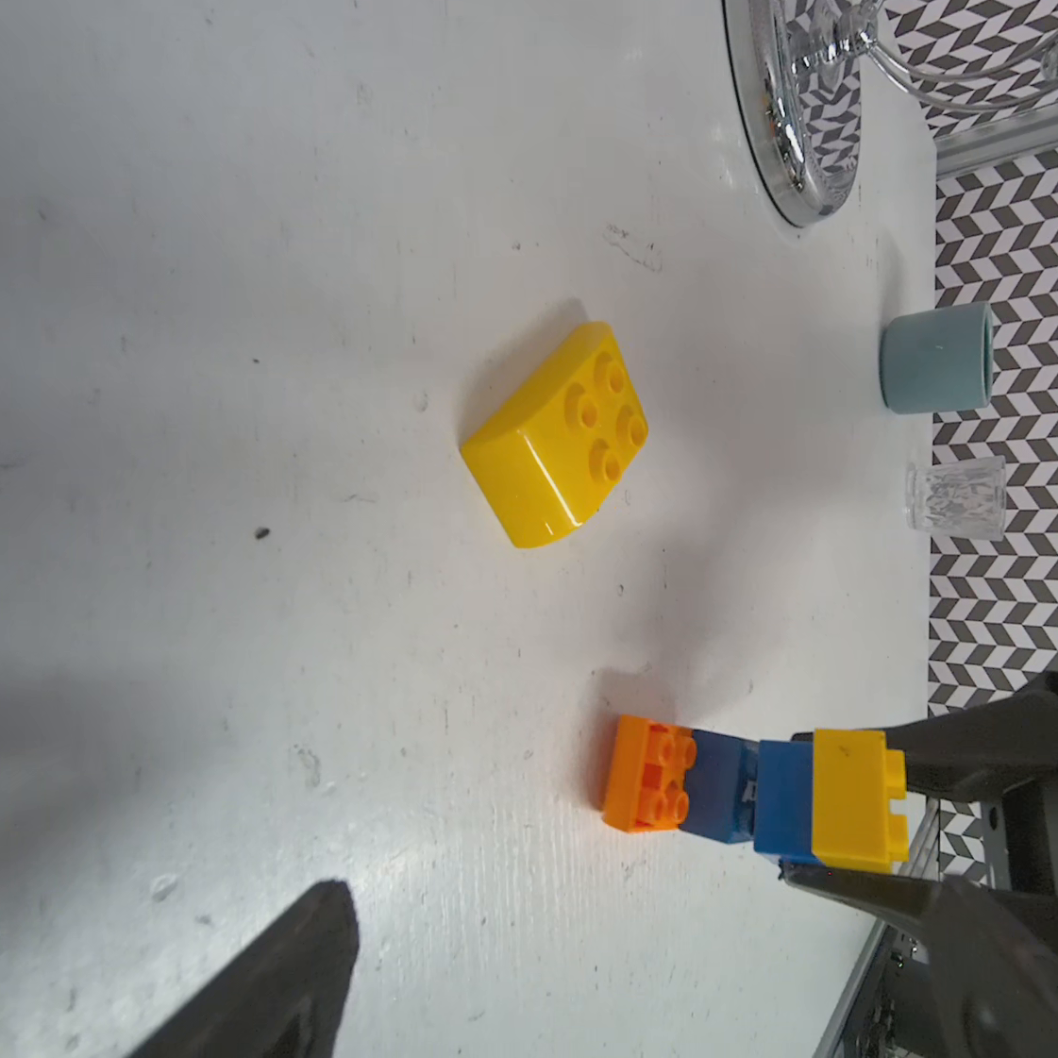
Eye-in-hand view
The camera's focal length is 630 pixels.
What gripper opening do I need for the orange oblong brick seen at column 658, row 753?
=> approx. 25 mm
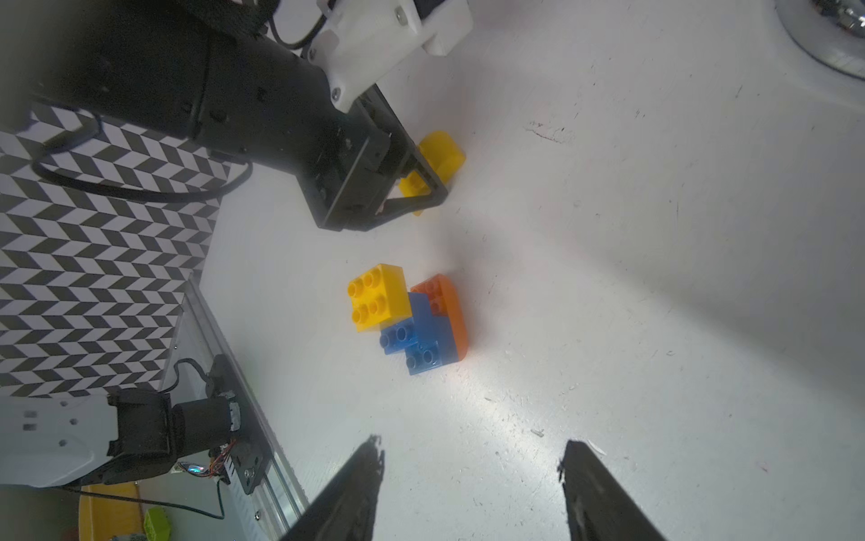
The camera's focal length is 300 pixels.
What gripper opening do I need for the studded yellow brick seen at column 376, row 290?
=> approx. 35 mm
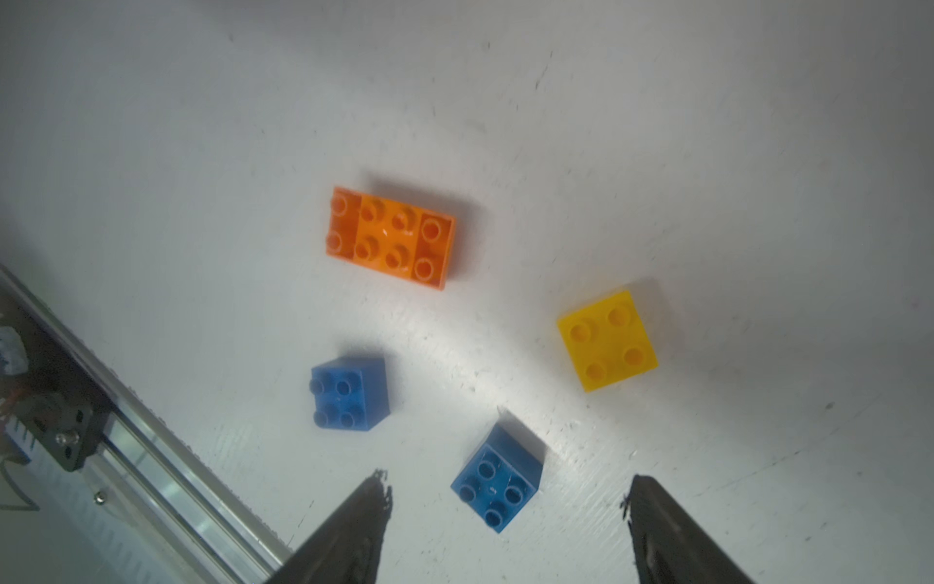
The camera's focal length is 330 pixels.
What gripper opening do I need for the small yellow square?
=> approx. 30 mm
